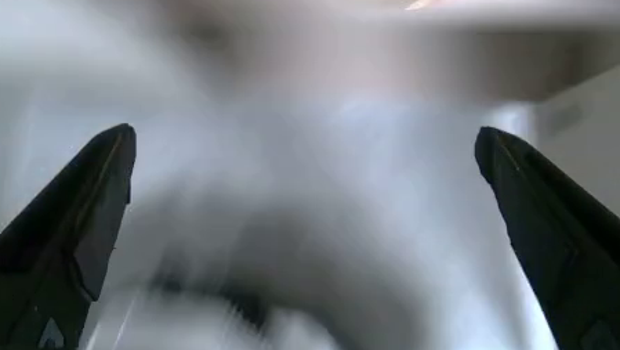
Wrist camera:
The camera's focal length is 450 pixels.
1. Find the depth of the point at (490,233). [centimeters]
around 69.3 cm
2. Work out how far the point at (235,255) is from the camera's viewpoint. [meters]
around 0.736 m
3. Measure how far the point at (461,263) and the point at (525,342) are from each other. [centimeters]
around 13.6 cm
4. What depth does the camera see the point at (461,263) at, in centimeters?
around 69.6 cm
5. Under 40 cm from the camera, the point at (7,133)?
no
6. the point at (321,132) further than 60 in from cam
no
